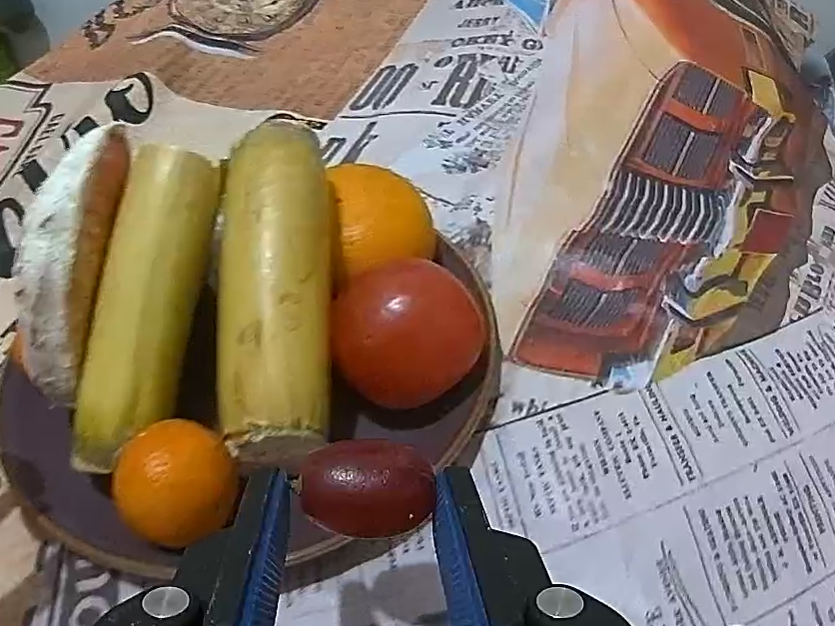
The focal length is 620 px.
Operator: Not the length, the width: how wide is the tomato located at (409, 330)? (in inches) Round it. Leave out the unit.
Robot: 2
Operator: Between the tomato located at (409, 330) and the orange located at (175, 479), what's closest to the camera?
Robot: orange
Operator: What is the Euclidean distance between the orange located at (175, 479) and the plate located at (70, 506)? (in inches) Round it. Leave out the unit.
Robot: 2
